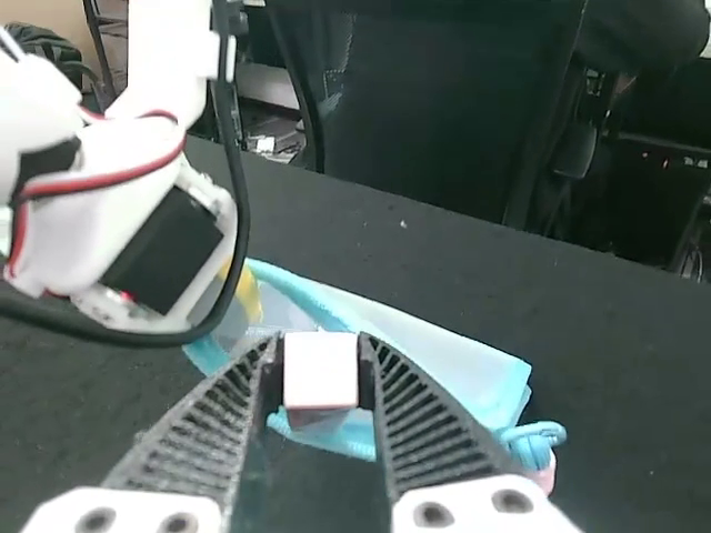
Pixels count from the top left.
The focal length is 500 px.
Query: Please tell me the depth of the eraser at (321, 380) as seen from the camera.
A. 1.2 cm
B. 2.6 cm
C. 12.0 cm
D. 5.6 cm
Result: C
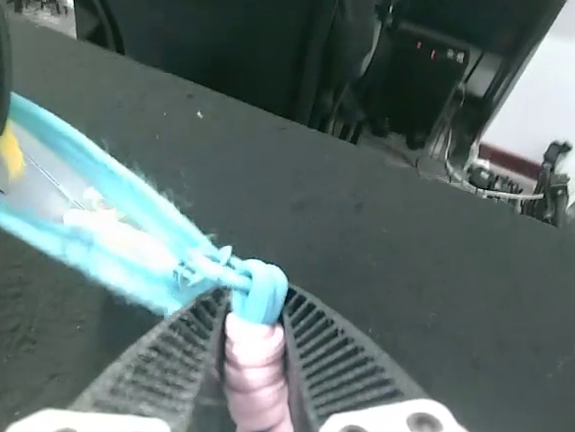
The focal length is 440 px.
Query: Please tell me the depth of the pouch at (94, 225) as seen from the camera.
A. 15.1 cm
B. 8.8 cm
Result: A
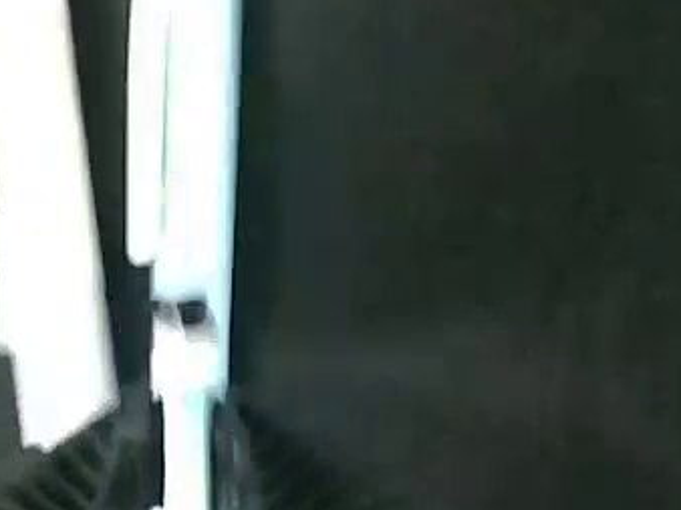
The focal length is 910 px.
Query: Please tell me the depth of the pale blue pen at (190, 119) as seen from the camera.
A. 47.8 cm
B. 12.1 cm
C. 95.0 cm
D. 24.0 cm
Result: B
